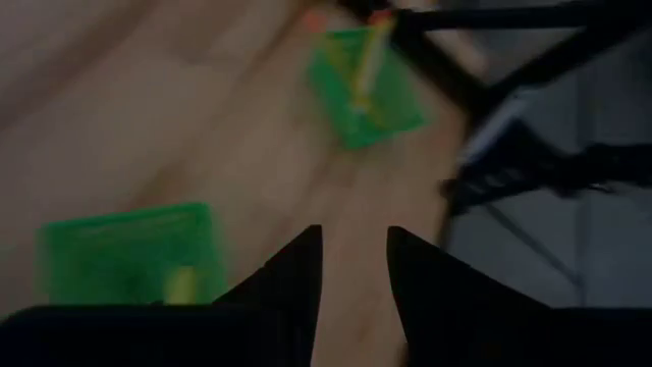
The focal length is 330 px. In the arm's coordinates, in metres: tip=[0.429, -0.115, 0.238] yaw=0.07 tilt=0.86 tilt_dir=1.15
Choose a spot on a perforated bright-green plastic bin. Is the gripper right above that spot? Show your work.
Perforated bright-green plastic bin: at (361, 130)
Going straight down, the gripper lands at: (214, 293)
Offset right in the picture ~ 0.144 m
Offset up in the picture ~ 0.194 m
Picture right, in the arm's axes = (cos(yaw), sin(yaw)) = (cos(0.07), sin(0.07)) = (0.998, 0.070)
Picture up, in the arm's axes = (-sin(yaw), cos(yaw)) = (-0.070, 0.998)
Move = offset right * picture right + offset up * picture up = 0.144 * (0.998, 0.070) + 0.194 * (-0.070, 0.998) = (0.130, 0.204) m
New position = tip + move = (0.429, -0.115) + (0.130, 0.204) = (0.559, 0.089) m
Distance to move = sqrt(0.130**2 + 0.204**2) = 0.242 m
Lined up (within 0.02 m)? 0.242 >= 0.02, so no
